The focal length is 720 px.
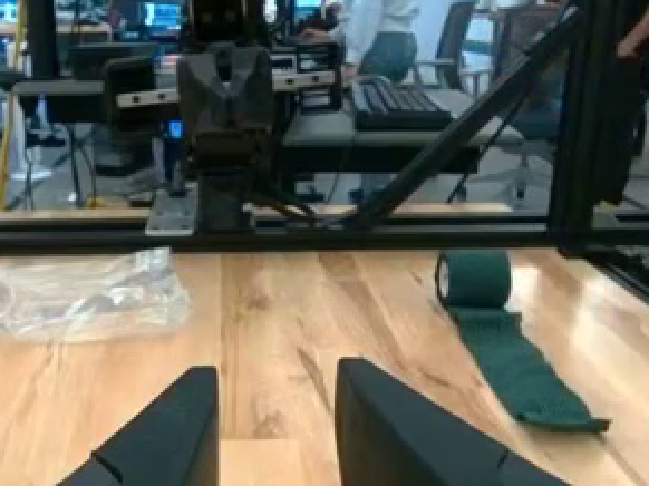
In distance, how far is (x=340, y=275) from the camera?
61.1 cm

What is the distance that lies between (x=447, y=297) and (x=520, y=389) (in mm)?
124

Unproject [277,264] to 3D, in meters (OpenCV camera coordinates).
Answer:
(-0.043, 0.019, 0.625)

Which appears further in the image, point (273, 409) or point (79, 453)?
point (273, 409)

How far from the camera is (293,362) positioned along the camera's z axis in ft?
1.546

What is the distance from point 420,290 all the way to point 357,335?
0.326 ft

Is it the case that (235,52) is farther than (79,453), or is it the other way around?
(235,52)

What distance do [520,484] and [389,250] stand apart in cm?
60.3

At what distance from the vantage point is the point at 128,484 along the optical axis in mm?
63

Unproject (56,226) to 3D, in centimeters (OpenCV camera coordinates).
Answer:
(-26.6, -1.7, 68.8)

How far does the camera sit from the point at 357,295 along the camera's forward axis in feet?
1.883

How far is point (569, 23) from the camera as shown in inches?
29.00

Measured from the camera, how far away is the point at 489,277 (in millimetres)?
577

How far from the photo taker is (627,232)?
0.790 meters

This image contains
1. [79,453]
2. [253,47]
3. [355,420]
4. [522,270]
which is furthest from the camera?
[522,270]

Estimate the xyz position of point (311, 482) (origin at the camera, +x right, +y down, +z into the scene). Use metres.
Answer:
(-0.008, 0.121, 0.362)

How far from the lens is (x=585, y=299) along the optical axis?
58.9 cm

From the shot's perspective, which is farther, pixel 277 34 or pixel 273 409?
pixel 277 34

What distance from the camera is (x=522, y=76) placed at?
74.4 cm

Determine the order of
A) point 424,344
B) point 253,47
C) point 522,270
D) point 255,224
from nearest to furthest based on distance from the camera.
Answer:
point 424,344 → point 253,47 → point 522,270 → point 255,224

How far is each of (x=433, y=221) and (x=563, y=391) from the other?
315 millimetres

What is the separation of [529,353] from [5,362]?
346 mm

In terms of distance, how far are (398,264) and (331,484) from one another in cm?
30.0
